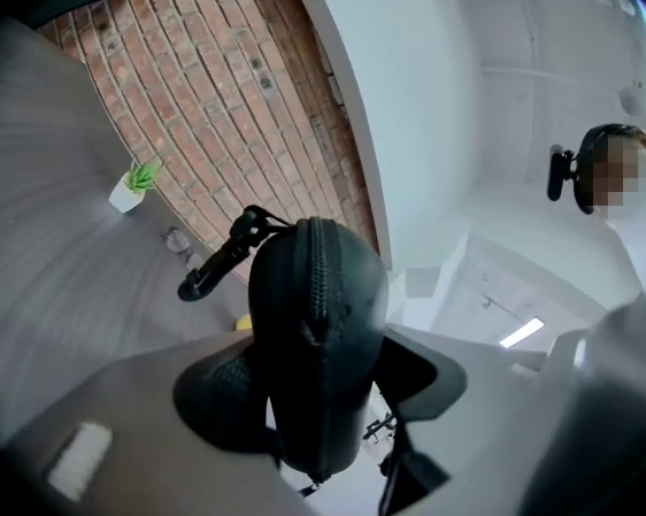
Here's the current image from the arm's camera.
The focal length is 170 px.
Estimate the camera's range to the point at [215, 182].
17.4 inches
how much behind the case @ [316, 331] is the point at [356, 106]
14.6 inches
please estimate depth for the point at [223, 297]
16.9 inches
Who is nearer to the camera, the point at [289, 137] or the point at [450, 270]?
the point at [289, 137]
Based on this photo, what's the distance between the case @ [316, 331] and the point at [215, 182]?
21.9 inches
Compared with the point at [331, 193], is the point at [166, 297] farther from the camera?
no
